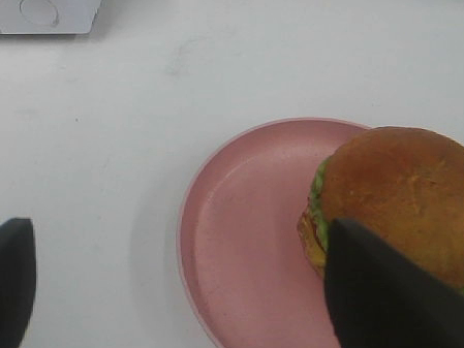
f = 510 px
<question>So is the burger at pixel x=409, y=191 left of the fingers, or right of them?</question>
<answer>right</answer>
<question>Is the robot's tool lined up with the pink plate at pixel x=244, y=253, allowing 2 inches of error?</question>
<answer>no</answer>
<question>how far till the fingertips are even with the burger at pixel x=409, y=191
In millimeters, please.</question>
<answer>145 millimeters</answer>
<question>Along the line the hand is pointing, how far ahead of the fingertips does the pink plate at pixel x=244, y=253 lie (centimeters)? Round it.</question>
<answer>21 centimeters</answer>
